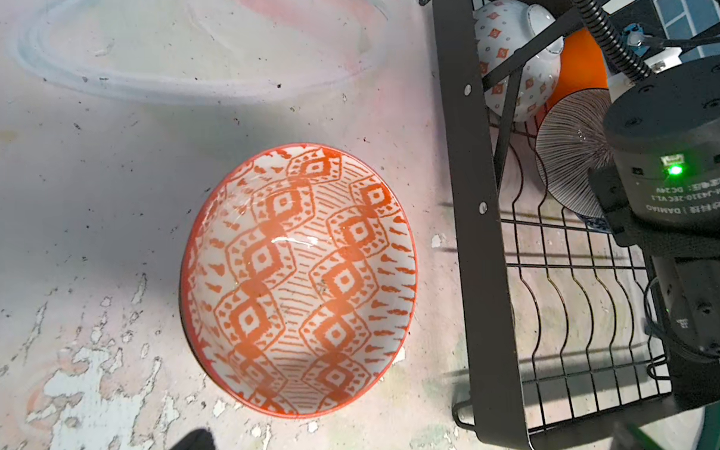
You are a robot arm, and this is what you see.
Input: What's farther from the viewpoint: the surface at (708, 123) or the surface at (493, 428)? Tell me briefly.
Output: Looks like the surface at (493, 428).
Input: What's farther from the viewpoint: the red-patterned bowl seen at (297, 278) or the surface at (461, 99)? Tell me briefly.
Output: Looks like the surface at (461, 99).
Input: What's farther from the viewpoint: the surface at (202, 245) or the surface at (295, 250)? Tell me briefly.
Output: Looks like the surface at (295, 250).
Input: At what distance from the camera does the surface at (547, 295) appear, in cm? No need to be exact. Answer in a sentence.
Output: I'd estimate 38 cm.
Input: Depth reading at the surface at (524, 101), in cm? No need to be exact. Tell me briefly.
Output: Looks like 36 cm.
